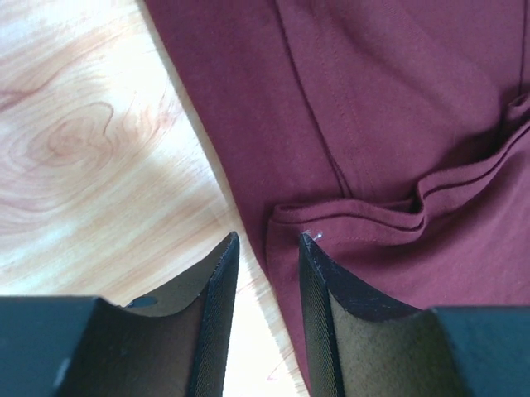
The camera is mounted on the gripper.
| lateral gap from the jaws to the maroon cloth at (x=365, y=128) | Right: 5.1 centimeters. |
| remaining fingertip advance to the maroon cloth at (x=365, y=128) | 5.8 centimeters. |
